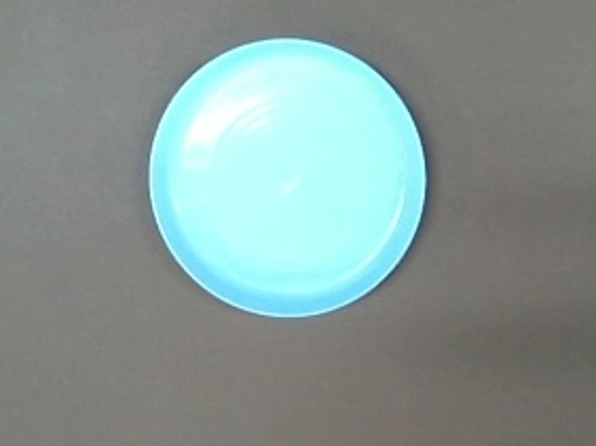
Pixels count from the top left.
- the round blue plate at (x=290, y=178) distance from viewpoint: 56.0 centimeters
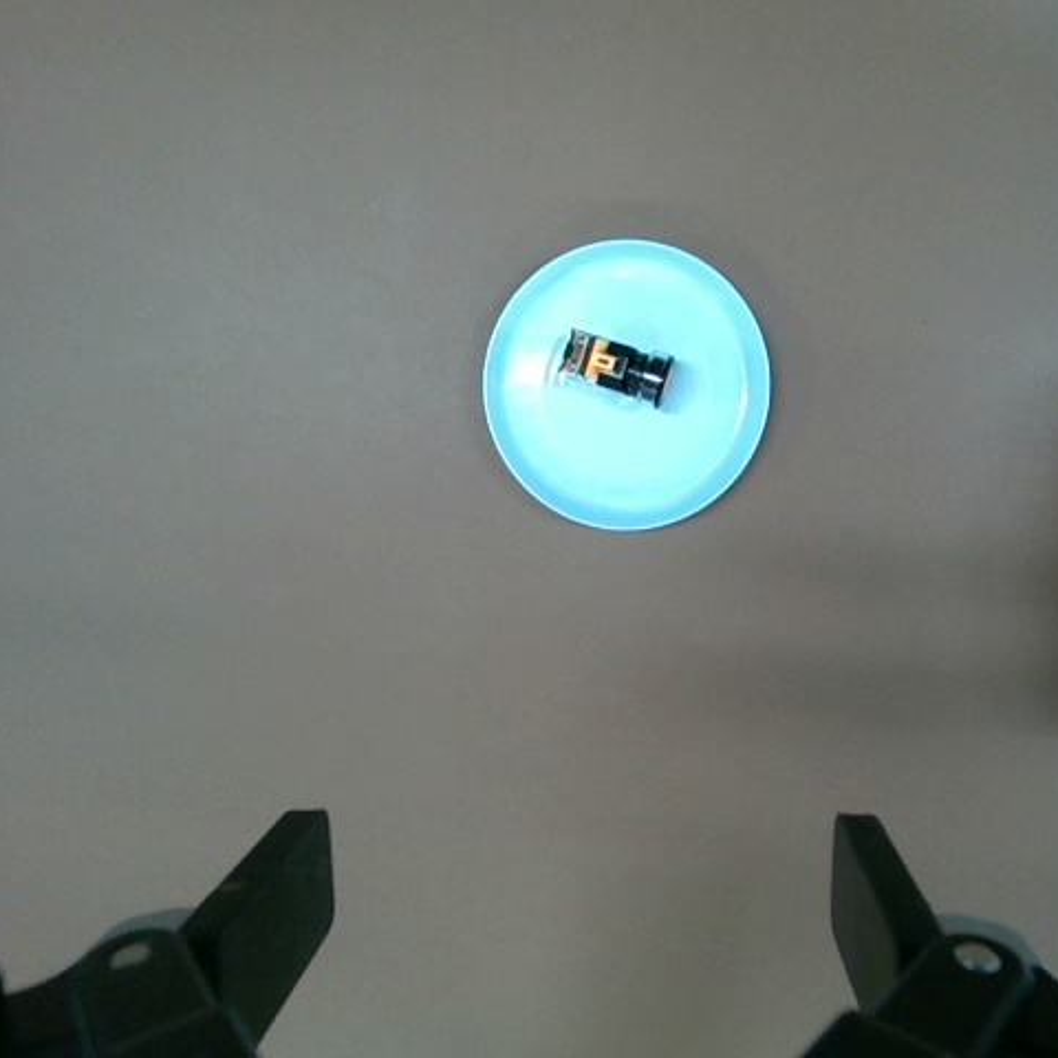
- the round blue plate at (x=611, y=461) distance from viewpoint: 57.0 centimeters
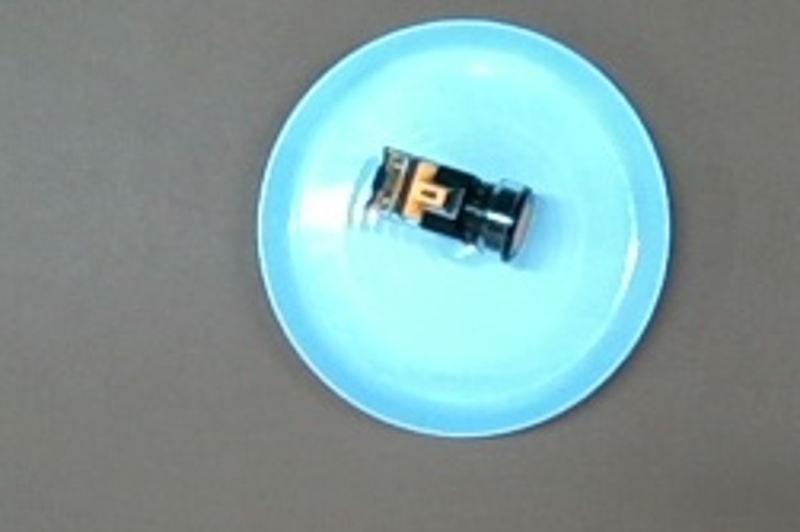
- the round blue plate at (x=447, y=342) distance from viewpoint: 57.3 centimeters
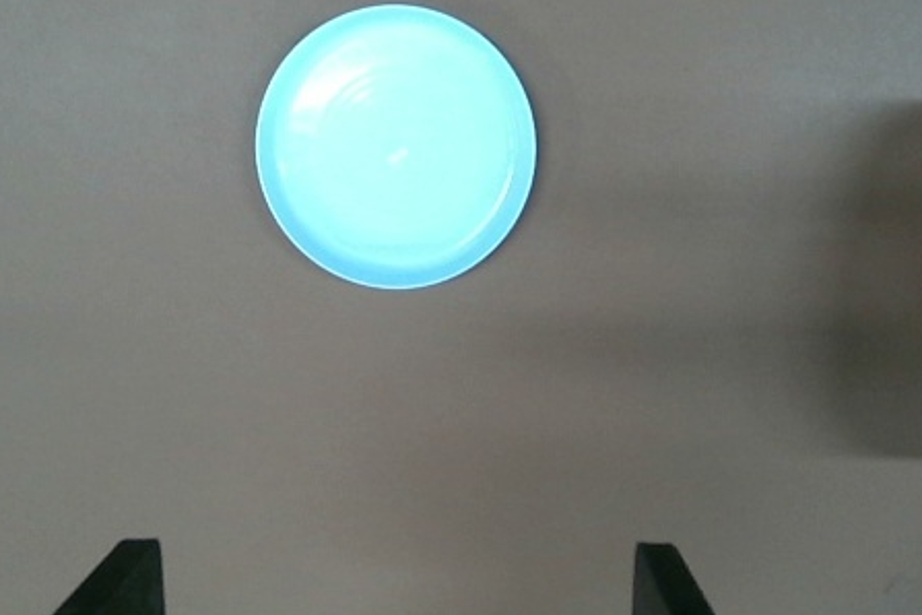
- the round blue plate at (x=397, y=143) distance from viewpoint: 53.9 centimeters
